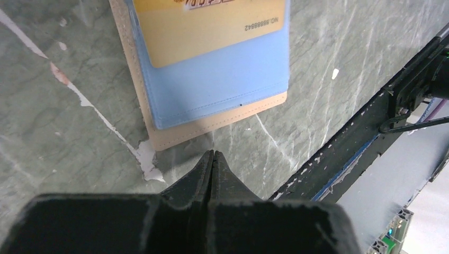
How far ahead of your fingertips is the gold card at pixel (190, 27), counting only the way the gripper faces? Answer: 24 millimetres
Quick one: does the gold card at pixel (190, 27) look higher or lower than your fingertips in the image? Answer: higher
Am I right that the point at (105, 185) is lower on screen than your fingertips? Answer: yes
